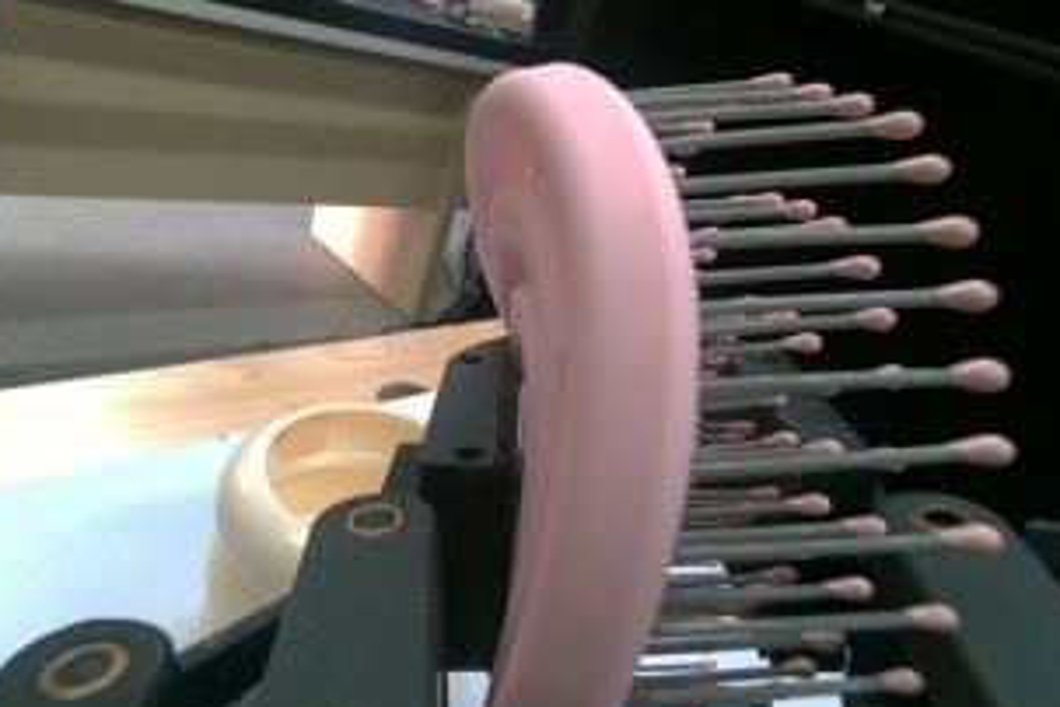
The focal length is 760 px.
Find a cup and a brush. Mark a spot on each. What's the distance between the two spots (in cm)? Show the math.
Cup: pixel (302, 481), depth ≈ 30.3 cm
Brush: pixel (582, 446), depth ≈ 5.5 cm
Offset across the image ≈ 10.1 cm
Depth offset = 30.3 − 5.5 = 24.8 cm
Distance = √(offset across the image² + depth offset²) = √(10.1² + 24.8²) = 26.8 cm
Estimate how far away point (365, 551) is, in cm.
7.0
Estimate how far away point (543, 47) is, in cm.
145.9
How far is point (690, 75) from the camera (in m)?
1.342
